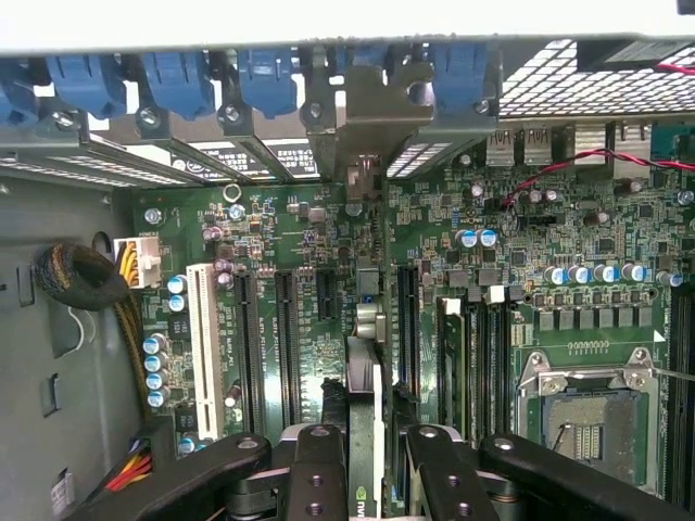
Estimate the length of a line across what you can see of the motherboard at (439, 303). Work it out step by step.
Physical span ≈ 27.1 cm
Edge pixels: (162, 280), (683, 324)
Span in pixels = √((683 − 162)² + (324 − 280)²) = 523 px
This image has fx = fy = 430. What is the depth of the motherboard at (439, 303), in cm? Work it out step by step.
Distance from the camera = focal length × physical span / span in pixels = 430 × 27.1 / 523 = 22.3 cm
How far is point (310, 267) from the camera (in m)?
0.217
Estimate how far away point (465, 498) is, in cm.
7.5
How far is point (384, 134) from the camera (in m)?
0.112
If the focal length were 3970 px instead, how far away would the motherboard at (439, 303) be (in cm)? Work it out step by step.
Distance from the camera = focal length × physical span / span in pixels = 3970 × 27.1 / 523 = 205.7 cm
